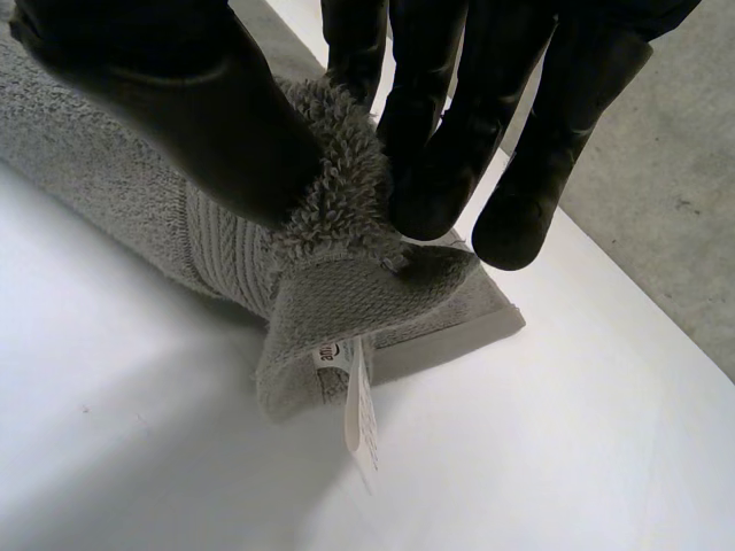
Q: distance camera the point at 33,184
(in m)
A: About 0.218 m
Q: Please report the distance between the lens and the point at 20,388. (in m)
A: About 0.164 m
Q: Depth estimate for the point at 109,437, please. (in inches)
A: About 6.6 in
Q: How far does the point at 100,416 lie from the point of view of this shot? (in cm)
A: About 17.2 cm
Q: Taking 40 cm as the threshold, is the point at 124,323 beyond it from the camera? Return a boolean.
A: False
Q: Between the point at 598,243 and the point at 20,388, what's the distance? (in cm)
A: About 64.2 cm
